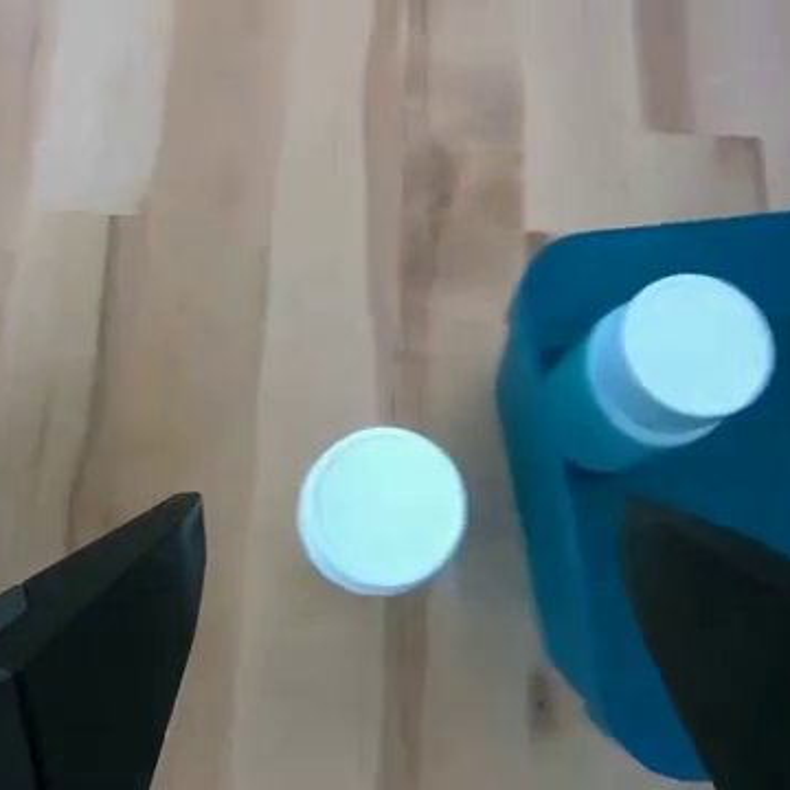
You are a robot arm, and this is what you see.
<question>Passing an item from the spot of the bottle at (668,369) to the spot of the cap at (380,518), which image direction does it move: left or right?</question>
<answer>left</answer>
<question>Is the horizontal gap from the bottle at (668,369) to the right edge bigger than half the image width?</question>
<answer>no</answer>
